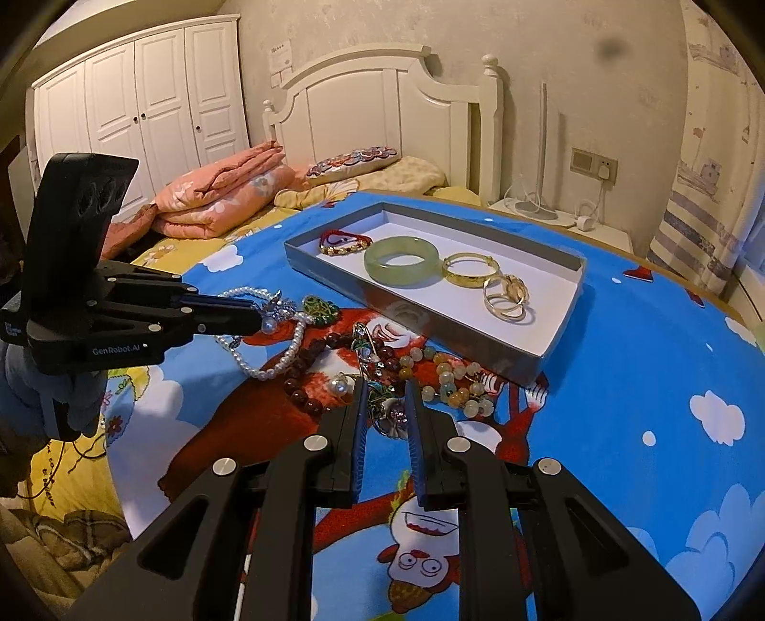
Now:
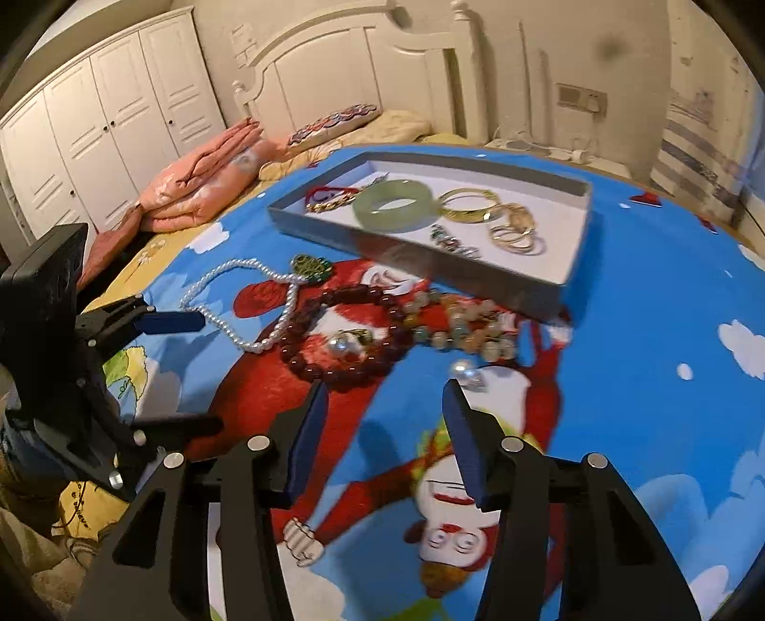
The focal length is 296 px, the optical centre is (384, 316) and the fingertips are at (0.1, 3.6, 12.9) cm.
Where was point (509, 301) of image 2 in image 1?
[494, 365]
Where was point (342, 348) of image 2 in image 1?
[341, 389]
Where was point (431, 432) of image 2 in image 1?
[410, 471]
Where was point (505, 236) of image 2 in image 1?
[499, 304]
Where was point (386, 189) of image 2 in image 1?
[397, 244]
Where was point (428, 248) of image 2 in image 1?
[427, 308]
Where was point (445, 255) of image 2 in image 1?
[442, 317]
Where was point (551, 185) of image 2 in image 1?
[549, 257]
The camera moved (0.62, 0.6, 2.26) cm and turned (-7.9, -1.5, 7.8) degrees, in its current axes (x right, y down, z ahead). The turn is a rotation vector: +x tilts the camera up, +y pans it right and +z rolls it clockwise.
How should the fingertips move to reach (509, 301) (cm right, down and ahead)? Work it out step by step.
In image 1: (494, 365)
Lens distortion: small
Without the rotation = (494, 365) rotated by (7.9, 1.5, -7.8) degrees = (505, 308)
Parallax in y = 308 - 301 = 7 px, too small to triangulate
Depth: about 16.8 cm
Right of the camera: about 7.6 cm
Down from the camera: about -0.9 cm
From the fingertips = (right, down, depth) - fingertips = (7.6, -0.9, 16.8) - (0.1, 3.6, 12.9) = (7.5, -4.5, 3.9) cm
Would the fingertips close on that exact spot? no
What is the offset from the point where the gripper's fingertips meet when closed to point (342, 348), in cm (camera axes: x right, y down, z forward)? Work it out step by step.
In image 1: (341, 389)
Lens distortion: small
Without the rotation = (341, 389) rotated by (7.9, 1.5, -7.8) degrees = (357, 351)
Parallax in x = 357 - 342 = 15 px
Pixels from centre = 357 - 384 = -27 px
Depth = (focal length * move right - pixels from centre * move ahead) / parallax = (296 * 0.62 - (-27) * 2.26) / 15 = (183.52 - (-61.02)) / 15 = 244.54 / 15 = 16.3 cm
Right of the camera = (x - centre x) * depth / focal length = (342 - 384) * 16.3 / 296 = -2.3 cm
Down from the camera = (y - centre y) * depth / focal length = (348 - 316) * 16.3 / 296 = 1.8 cm
From the fingertips = (right, down, depth) - fingertips = (-2.3, 1.8, 16.3) - (0.1, 3.6, 12.9) = (-2.4, -1.8, 3.4) cm
Would the fingertips close on that exact spot? no
